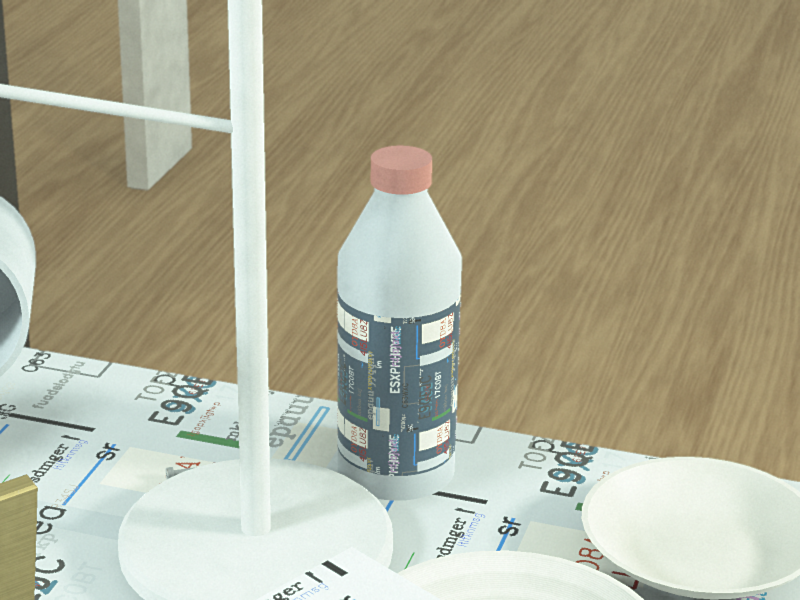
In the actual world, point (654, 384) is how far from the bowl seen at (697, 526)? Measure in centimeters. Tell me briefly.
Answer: Point (654, 384) and the bowl seen at (697, 526) sit about 136.0 centimetres from each other.
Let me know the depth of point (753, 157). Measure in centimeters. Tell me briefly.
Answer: Point (753, 157) sits 296.3 centimetres from the camera.
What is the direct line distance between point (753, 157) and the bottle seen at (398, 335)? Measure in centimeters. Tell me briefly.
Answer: The direct distance between point (753, 157) and the bottle seen at (398, 335) works out to 206.4 centimetres.
